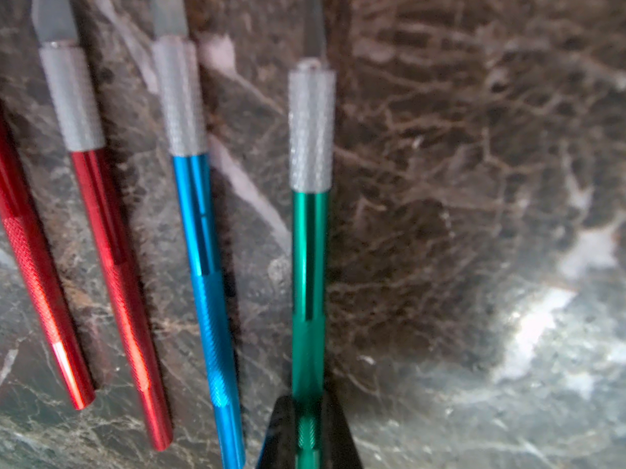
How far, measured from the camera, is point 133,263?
0.307ft

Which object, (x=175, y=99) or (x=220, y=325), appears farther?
(x=220, y=325)

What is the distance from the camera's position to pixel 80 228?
0.311 feet

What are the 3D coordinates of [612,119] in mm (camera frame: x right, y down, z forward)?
(48, -18, 56)

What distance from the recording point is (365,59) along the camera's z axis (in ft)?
0.20

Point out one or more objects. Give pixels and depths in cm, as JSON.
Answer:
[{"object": "blue knife", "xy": [205, 262], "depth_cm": 8.0}, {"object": "green knife", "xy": [309, 250], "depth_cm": 7.2}]

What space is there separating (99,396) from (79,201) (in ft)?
0.24

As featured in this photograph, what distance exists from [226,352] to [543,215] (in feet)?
0.26

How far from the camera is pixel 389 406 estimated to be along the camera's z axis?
0.09 meters

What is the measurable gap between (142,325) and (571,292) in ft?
0.34

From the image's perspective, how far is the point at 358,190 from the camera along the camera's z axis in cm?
7.1

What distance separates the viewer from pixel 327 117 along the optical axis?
62mm

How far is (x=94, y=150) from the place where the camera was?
7.7 centimetres

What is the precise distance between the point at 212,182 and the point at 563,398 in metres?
0.09

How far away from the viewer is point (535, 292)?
70 millimetres

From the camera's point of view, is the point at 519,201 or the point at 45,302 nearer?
the point at 519,201

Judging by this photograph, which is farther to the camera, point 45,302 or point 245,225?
point 45,302

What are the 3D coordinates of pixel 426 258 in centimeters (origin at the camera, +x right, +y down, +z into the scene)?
(2.4, 0.5, 7.3)
